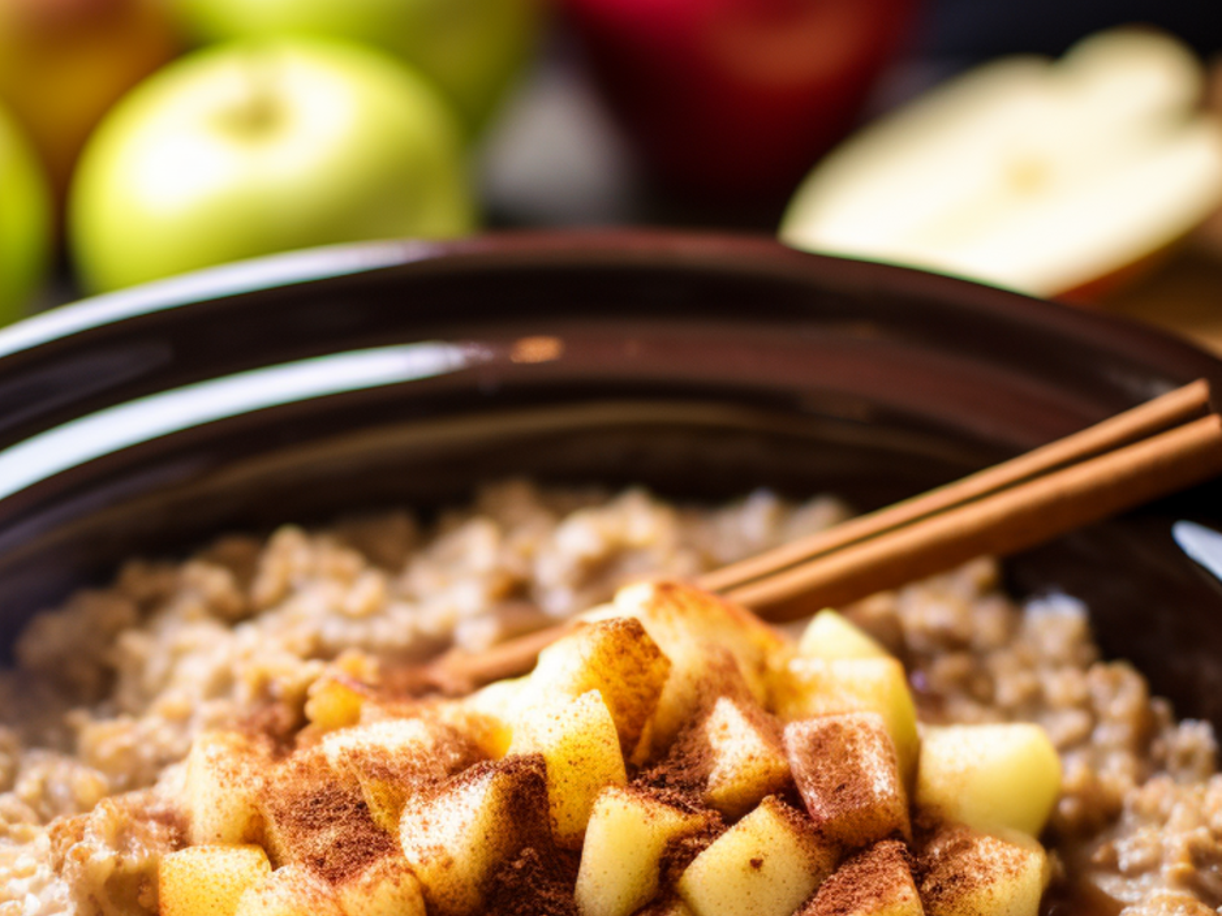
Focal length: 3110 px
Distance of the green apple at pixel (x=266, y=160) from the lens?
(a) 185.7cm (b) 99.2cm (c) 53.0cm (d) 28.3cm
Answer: c
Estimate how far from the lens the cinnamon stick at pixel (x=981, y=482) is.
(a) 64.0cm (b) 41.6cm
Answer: b
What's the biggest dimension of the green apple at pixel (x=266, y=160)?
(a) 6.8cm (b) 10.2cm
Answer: a
